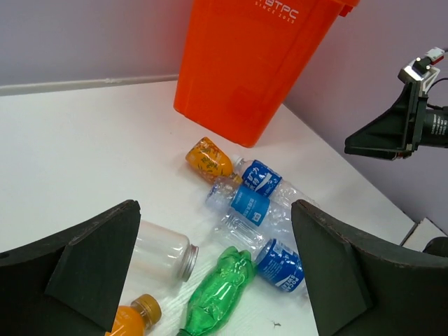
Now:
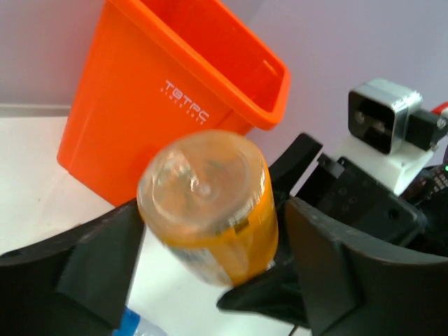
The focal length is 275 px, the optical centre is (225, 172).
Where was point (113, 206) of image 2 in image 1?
[222, 138]
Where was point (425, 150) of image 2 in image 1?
moved
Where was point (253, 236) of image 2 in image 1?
out of view
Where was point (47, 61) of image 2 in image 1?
[155, 33]
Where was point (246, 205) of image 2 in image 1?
out of view
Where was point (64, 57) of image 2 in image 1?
[166, 28]
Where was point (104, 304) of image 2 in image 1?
on the gripper
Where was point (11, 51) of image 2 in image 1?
[133, 28]
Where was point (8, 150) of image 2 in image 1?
[142, 103]
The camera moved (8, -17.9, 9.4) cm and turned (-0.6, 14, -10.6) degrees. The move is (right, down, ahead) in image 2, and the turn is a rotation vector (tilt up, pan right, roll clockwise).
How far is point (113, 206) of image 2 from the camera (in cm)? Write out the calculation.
In image 1: (222, 138)
Lens distortion: small
Without the rotation = (222, 138) rotated by (0.6, -14, 10.6) degrees = (161, 128)
Disparity in y = 128 - 206 = -78 px
Pixels from centre = 128 - 172 = -44 px
Depth = (focal length * move down - pixels from centre * move ahead) / disparity = (275 * (-17.9) - (-44) * 9.4) / (-78) = (-4922.5 - (-413.6)) / (-78) = -4508.9 / (-78) = 57.8 cm
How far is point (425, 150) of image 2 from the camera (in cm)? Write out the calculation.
In image 1: it moved, so can't triangulate
Depth by eye ~ 18.3 cm
